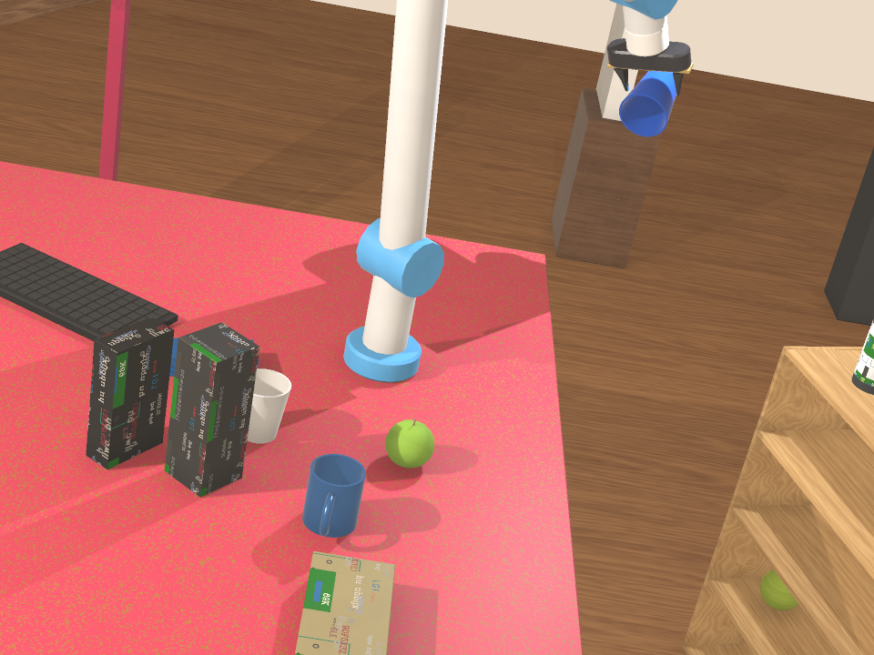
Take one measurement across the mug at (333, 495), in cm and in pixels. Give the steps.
Real span ≈ 6.5 cm
Edges: (307, 491), (361, 500)
Span in the image = √((361 - 307)² + (500 - 491)²) = 55 px
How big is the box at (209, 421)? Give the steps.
Real span ≈ 21.3 cm
Edges: (202, 496), (220, 323)
Span in the image = √((220 - 202)² + (496 - 323)²) = 174 px
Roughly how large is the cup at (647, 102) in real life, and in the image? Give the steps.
Real span ≈ 10.3 cm
Edges: (637, 134), (657, 72)
Span in the image = √((657 - 637)² + (134 - 72)²) = 65 px
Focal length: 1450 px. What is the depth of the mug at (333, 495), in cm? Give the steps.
Distance from the camera = focal length × real span / span in the image = 1450 × 6.5 / 55 = 171.4 cm
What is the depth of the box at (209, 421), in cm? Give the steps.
Distance from the camera = focal length × real span / span in the image = 1450 × 21.3 / 174 = 177.5 cm
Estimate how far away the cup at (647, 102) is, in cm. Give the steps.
Distance from the camera = focal length × real span / span in the image = 1450 × 10.3 / 65 = 229.8 cm
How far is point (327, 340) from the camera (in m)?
2.15
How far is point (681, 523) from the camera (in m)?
3.21
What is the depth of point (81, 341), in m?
2.02
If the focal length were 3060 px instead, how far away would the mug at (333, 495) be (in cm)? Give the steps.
Distance from the camera = focal length × real span / span in the image = 3060 × 6.5 / 55 = 361.6 cm
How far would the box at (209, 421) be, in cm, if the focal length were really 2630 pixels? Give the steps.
Distance from the camera = focal length × real span / span in the image = 2630 × 21.3 / 174 = 321.9 cm
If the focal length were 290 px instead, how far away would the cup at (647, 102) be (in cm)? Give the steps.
Distance from the camera = focal length × real span / span in the image = 290 × 10.3 / 65 = 46.0 cm
